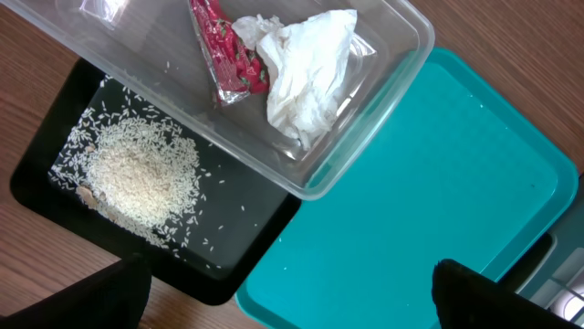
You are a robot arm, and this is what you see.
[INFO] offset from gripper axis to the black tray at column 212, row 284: Left 106 mm, down 239 mm.
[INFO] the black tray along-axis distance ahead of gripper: 209 mm.
